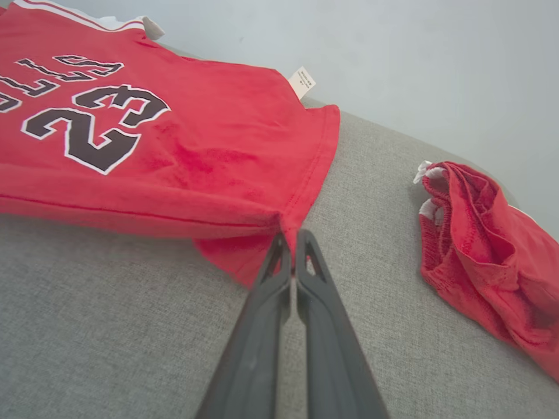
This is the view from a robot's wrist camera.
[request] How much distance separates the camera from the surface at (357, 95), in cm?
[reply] 51.4 centimetres.
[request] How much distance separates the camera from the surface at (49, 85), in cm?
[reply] 25.5 centimetres.
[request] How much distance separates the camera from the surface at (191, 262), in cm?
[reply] 17.0 centimetres.
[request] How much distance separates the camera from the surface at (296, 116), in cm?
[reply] 30.8 centimetres.
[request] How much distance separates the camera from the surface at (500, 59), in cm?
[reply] 41.9 centimetres.
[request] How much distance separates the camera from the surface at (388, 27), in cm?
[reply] 44.5 centimetres.
